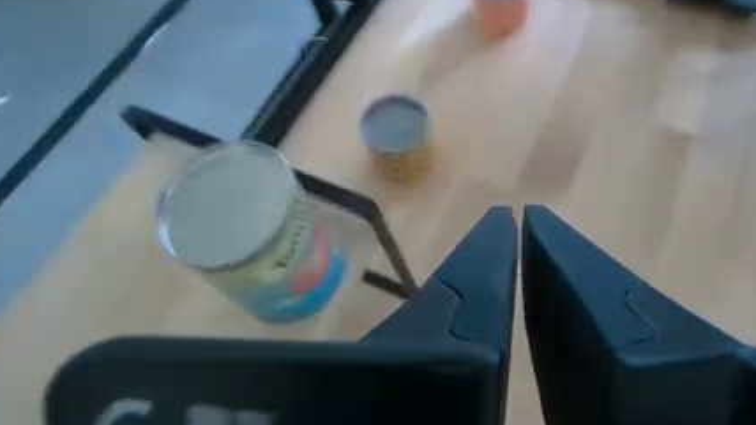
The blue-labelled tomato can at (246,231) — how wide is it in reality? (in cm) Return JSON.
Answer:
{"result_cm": 6.2}
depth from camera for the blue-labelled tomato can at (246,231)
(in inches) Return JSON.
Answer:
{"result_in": 10.5}
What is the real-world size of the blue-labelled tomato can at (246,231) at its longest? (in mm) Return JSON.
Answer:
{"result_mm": 111}
